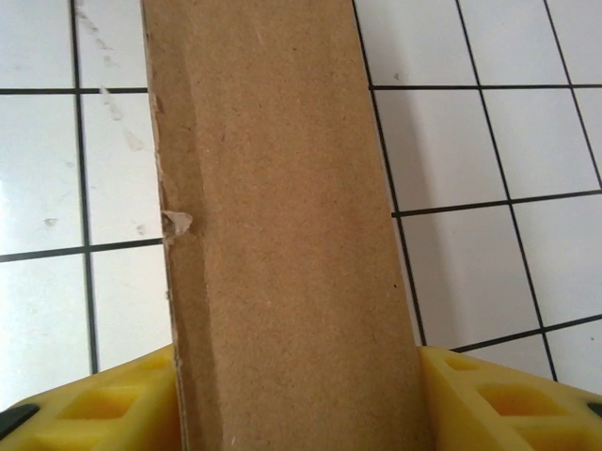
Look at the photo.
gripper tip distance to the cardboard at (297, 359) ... 2.7 centimeters.
